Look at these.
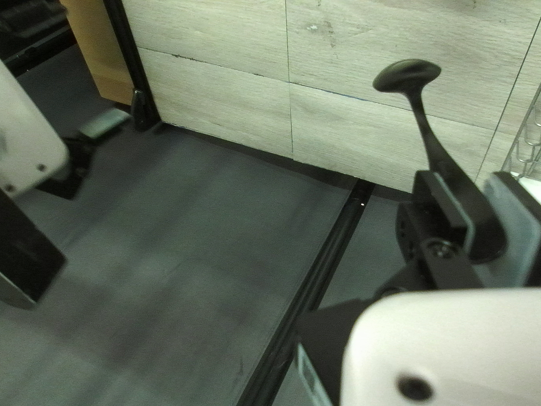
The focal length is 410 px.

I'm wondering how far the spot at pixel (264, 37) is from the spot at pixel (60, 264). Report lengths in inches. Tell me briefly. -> Around 17.3 inches.
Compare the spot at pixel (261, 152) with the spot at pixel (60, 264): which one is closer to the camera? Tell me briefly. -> Going with the spot at pixel (60, 264).
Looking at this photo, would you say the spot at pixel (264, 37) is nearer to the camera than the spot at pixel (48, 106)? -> Yes.
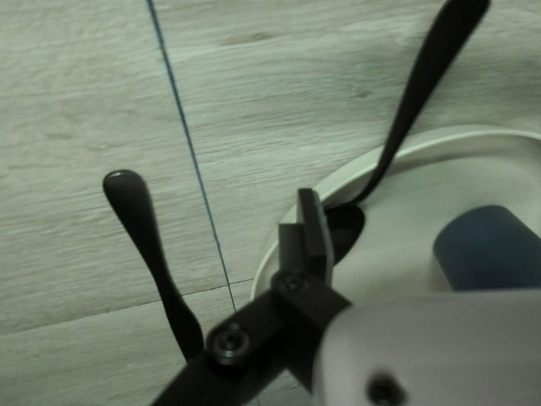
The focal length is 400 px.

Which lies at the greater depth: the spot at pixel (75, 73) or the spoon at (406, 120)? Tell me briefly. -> I'd go with the spoon at (406, 120).
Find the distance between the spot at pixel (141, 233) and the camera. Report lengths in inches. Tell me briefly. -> Looks like 9.6 inches.
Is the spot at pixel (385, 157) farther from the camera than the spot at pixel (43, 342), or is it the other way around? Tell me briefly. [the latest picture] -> the spot at pixel (43, 342)
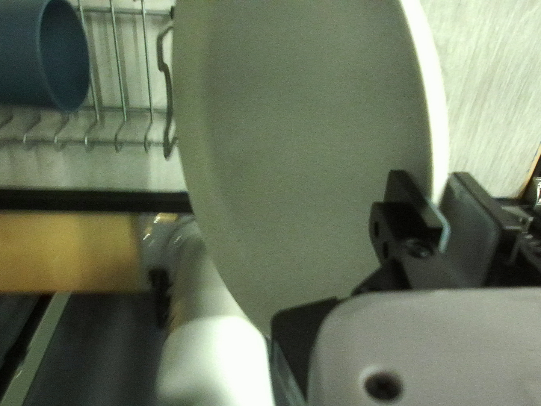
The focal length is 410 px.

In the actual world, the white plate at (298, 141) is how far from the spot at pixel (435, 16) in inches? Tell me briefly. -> About 10.7 inches.
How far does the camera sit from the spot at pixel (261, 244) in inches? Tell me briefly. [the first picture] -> I'd estimate 28.0 inches.
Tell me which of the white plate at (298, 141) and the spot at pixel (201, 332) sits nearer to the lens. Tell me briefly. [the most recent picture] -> The closer one is the white plate at (298, 141).
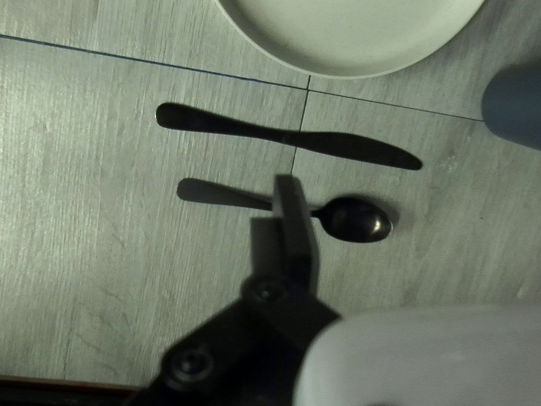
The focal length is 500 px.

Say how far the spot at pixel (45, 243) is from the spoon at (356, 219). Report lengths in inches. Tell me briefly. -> Just about 10.9 inches.
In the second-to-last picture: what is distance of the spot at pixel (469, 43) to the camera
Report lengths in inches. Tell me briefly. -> Roughly 15.9 inches.
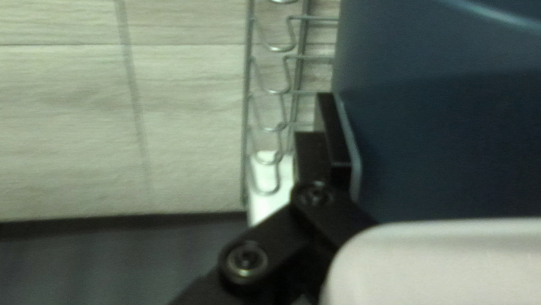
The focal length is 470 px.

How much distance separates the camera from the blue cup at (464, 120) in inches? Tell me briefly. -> Looks like 4.0 inches.
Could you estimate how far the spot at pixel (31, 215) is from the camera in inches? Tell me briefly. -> Approximately 14.9 inches.
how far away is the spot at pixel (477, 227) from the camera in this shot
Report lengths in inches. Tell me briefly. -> I'd say 3.2 inches.
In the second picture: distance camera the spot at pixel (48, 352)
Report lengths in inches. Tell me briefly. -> Maybe 12.3 inches.
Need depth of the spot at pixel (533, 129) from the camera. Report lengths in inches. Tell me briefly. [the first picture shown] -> Somewhere near 19.5 inches.
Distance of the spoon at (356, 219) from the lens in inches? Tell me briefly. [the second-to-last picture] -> Close to 18.2 inches.
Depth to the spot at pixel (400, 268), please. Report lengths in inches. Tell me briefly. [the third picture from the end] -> Looks like 4.3 inches.
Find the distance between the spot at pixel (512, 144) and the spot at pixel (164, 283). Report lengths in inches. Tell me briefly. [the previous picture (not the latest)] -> Roughly 13.4 inches in a straight line.
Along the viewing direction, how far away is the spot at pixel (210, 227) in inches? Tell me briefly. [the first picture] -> Roughly 28.9 inches from the viewpoint.
